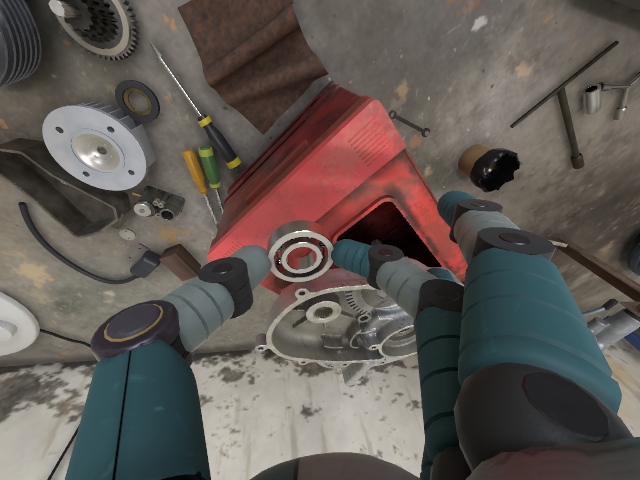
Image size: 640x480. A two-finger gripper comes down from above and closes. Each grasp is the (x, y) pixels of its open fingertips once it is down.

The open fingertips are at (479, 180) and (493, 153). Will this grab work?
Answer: No

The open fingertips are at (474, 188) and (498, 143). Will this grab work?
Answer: Yes

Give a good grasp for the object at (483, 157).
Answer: [[471, 187], [507, 145]]

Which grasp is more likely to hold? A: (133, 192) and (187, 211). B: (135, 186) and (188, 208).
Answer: A

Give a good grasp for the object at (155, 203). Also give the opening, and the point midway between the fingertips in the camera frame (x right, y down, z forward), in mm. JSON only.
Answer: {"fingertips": [[142, 184], [176, 221]], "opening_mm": 82, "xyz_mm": [-288, -65, 428]}

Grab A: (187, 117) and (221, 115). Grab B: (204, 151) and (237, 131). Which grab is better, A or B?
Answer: A

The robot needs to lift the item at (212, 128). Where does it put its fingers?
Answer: [[191, 118], [212, 107]]

